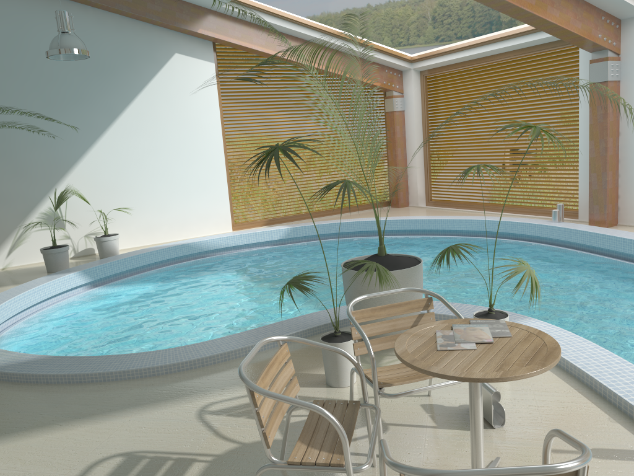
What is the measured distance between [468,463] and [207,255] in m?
7.83

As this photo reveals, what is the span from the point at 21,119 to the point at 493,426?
8.72 metres

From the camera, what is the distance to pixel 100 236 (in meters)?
9.30

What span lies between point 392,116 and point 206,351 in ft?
30.1

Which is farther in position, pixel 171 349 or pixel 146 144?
pixel 146 144

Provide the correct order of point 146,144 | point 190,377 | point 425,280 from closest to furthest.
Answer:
point 190,377 → point 425,280 → point 146,144

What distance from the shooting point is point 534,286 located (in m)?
3.55

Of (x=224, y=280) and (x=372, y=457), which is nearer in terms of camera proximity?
(x=372, y=457)

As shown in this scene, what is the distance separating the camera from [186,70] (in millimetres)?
10166

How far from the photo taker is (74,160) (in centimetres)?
936

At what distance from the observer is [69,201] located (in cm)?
939

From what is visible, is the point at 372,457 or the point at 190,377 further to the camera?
the point at 190,377

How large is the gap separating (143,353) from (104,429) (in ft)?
3.49

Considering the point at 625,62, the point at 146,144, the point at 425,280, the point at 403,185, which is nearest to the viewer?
the point at 425,280

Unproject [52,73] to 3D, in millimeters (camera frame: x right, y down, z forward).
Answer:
(-4363, -2710, 9050)

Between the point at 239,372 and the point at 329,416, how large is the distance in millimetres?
429

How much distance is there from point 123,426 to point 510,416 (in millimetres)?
2347

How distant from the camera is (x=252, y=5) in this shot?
987 centimetres

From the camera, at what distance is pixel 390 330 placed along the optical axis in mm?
3237

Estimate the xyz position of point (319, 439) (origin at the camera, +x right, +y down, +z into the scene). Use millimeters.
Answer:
(10, 889, 2430)

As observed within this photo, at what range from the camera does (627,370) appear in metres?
3.46

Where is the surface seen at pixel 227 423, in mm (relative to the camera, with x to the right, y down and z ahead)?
(-549, 1134, 3368)

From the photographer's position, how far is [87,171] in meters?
9.49
